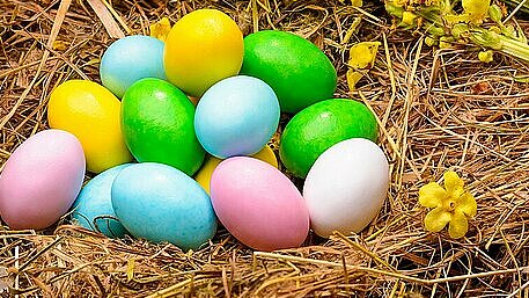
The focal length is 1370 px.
The pink egg located at 41,180 appears at a camera distance of 70.5 cm.
Seen from the camera, the green egg located at 323,131 lies at a depth of 72.6 cm.
The actual length of the green egg located at 323,131 is close to 5.4 cm.
